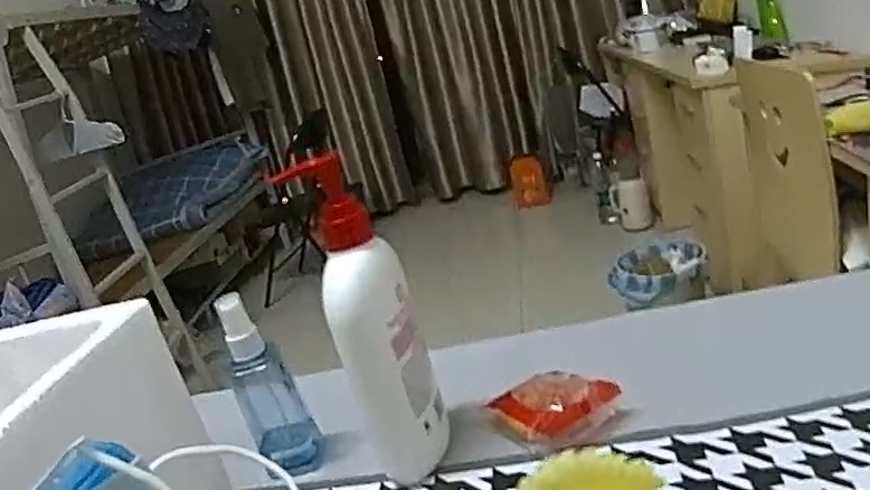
1. After the small blue spray bottle at pixel <263, 383> and the orange snack packet at pixel <556, 405> trade places, the small blue spray bottle at pixel <263, 383> ends up on which side of where it started in the image, left or right?
right
2. Using column numbers that increase to the right, is the column of the orange snack packet at pixel <556, 405> the smaller number compared with the small blue spray bottle at pixel <263, 383>?
no
